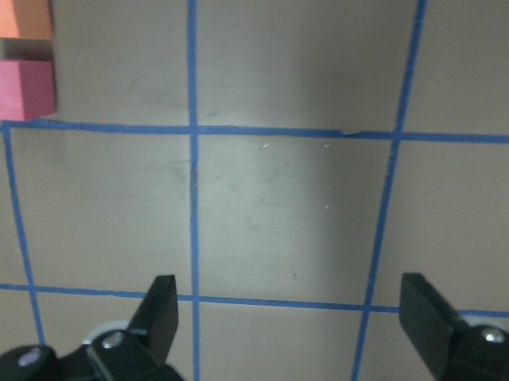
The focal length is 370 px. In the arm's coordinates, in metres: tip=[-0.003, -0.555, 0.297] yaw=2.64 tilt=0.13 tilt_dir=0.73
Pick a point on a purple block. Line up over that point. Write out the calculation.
Purple block: pixel (27, 82)
Spot straight below the gripper: (286, 141)
Error right in the image ~ -0.273 m
Error up in the image ~ 0.074 m
Image right, in the arm's axes = (cos(yaw), sin(yaw)) = (cos(2.64), sin(2.64)) = (-0.877, 0.481)
Image up, in the arm's axes = (-sin(yaw), cos(yaw)) = (-0.481, -0.877)
Move = error right * image right + error up * image up = -0.273 * (-0.877, 0.481) + 0.074 * (-0.481, -0.877) = (0.204, -0.196) m
Goal = tip + move = (-0.003, -0.555) + (0.204, -0.196) = (0.201, -0.751) m
Distance to move = sqrt(0.204**2 + (-0.196)**2) = 0.283 m
Lined up to begin with (within 0.02 m)? 0.283 >= 0.02, so no
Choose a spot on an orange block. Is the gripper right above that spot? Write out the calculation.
Orange block: pixel (25, 19)
Spot straight below the gripper: (286, 141)
Error right in the image ~ -0.265 m
Error up in the image ~ 0.135 m
Image right, in the arm's axes = (cos(yaw), sin(yaw)) = (cos(2.64), sin(2.64)) = (-0.877, 0.481)
Image up, in the arm's axes = (-sin(yaw), cos(yaw)) = (-0.481, -0.877)
Move = error right * image right + error up * image up = -0.265 * (-0.877, 0.481) + 0.135 * (-0.481, -0.877) = (0.167, -0.246) m
Goal = tip + move = (-0.003, -0.555) + (0.167, -0.246) = (0.164, -0.801) m
Distance to move = sqrt(0.167**2 + (-0.246)**2) = 0.297 m
Lined up (within 0.02 m)? 0.297 >= 0.02, so no
